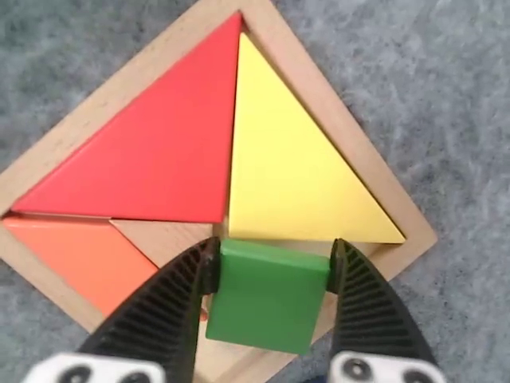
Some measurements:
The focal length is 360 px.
In three-dimensional space, how far apart are the green square @ 267,299 and the red triangle @ 160,152, in millimeters? Roughly is fine.
=> Approx. 60 mm
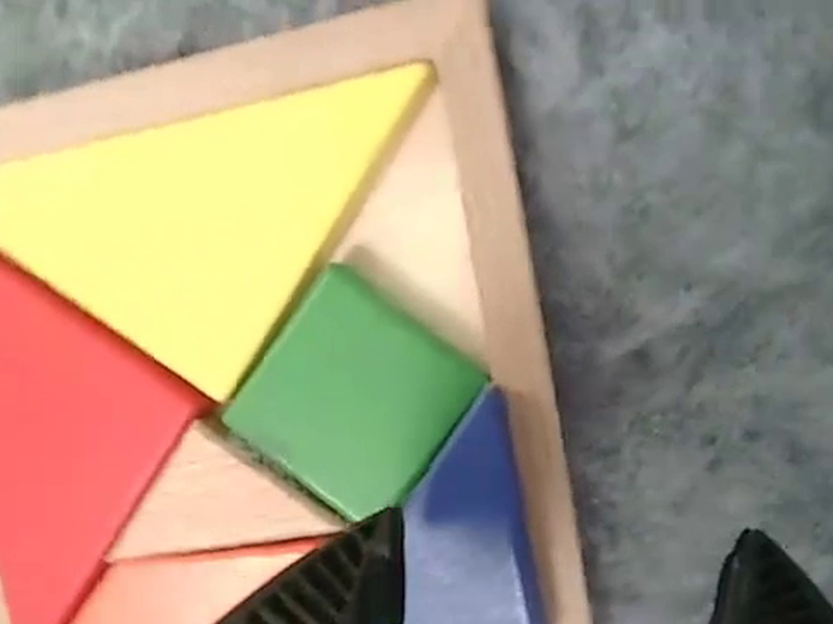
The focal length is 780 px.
In three-dimensional space, how far apart are the red triangle @ 28,431 and the green square @ 357,391, in millimeters? Roughly is fine.
=> Approx. 63 mm
